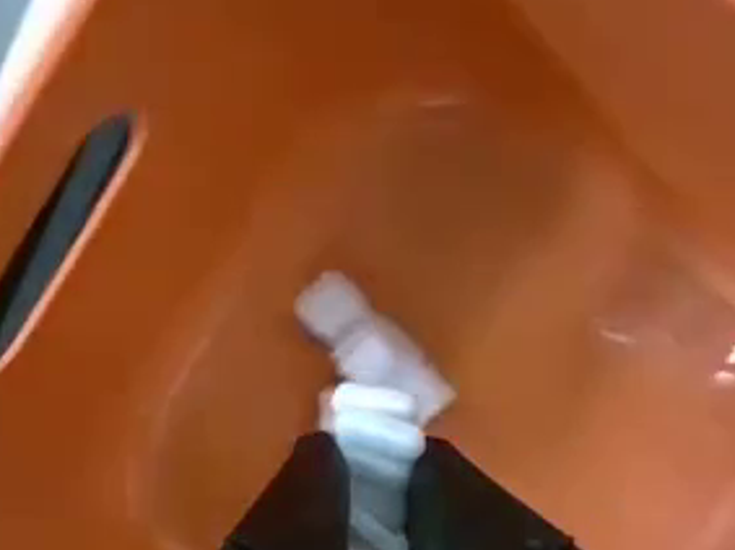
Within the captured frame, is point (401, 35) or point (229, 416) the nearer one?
point (401, 35)

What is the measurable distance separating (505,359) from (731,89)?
73 mm

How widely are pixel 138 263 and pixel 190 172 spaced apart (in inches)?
0.73

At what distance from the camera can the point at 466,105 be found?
0.531ft

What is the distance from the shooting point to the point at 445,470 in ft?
0.31

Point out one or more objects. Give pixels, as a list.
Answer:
- small white trinket (367, 387)

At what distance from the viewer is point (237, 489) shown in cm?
17.2

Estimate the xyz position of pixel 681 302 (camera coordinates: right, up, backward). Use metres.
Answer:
(0.057, -0.005, -0.159)

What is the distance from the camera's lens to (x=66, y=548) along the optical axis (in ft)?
0.51

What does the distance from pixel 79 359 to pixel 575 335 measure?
92mm

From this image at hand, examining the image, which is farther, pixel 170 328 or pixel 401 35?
pixel 170 328

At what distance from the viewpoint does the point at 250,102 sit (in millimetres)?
139

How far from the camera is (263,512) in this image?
0.265 feet

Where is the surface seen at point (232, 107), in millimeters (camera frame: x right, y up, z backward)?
(-22, 27, -136)

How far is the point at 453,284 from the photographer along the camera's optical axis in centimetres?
16.5

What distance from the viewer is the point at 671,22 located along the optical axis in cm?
9.9

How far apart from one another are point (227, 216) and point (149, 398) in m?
0.04
